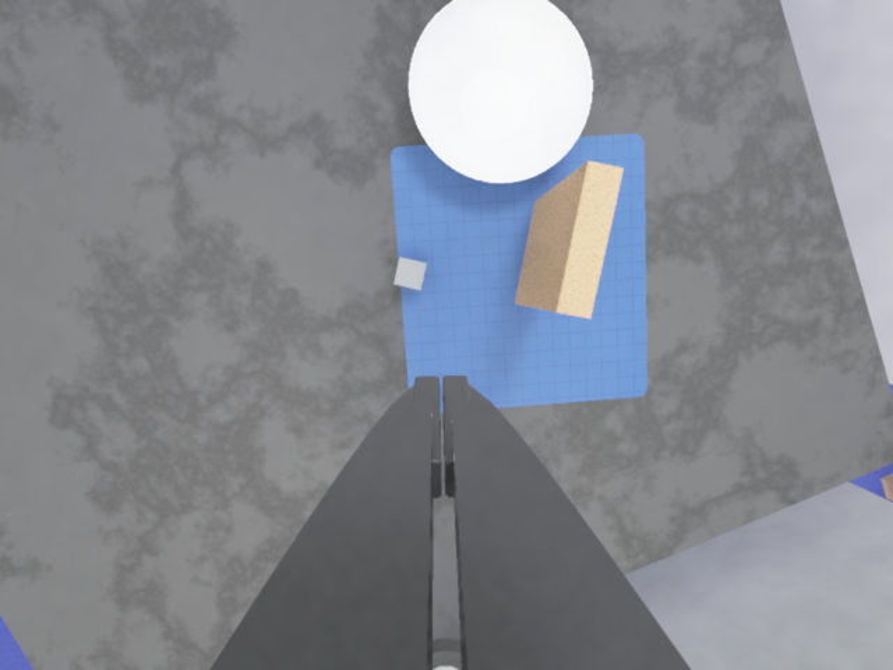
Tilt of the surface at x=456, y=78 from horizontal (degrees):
25 degrees
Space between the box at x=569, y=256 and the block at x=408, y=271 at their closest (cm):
10.5 centimetres
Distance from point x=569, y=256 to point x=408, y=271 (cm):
18.4 centimetres
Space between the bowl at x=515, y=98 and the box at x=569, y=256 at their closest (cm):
2.0 centimetres
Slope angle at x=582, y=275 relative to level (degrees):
0 degrees
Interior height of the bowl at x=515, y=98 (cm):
4.3 centimetres
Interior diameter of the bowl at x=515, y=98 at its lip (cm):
17.8 centimetres
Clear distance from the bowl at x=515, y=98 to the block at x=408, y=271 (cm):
9.6 centimetres
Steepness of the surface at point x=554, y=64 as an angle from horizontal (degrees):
34 degrees
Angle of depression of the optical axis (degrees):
83 degrees
